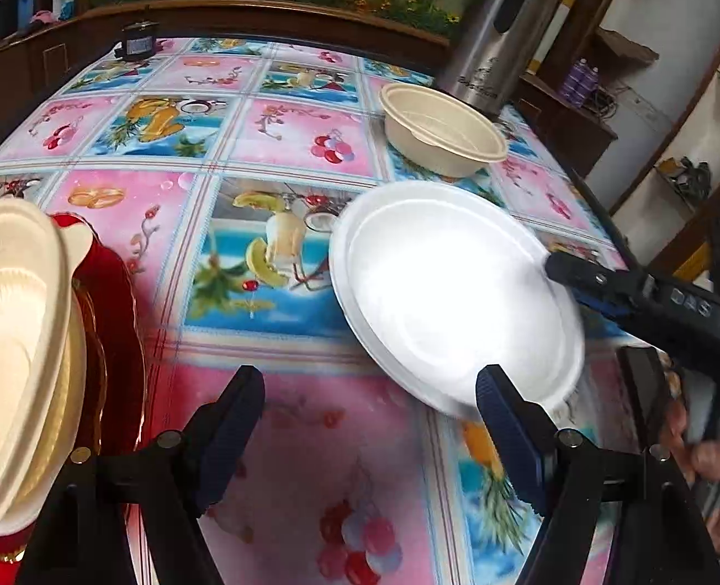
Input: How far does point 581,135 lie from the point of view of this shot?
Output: The camera sees point 581,135 at a depth of 117.1 centimetres.
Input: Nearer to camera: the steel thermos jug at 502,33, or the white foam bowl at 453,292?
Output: In the depth comparison of the steel thermos jug at 502,33 and the white foam bowl at 453,292, the closer one is the white foam bowl.
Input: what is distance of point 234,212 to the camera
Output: Point 234,212 lies at roughly 22.0 centimetres from the camera.
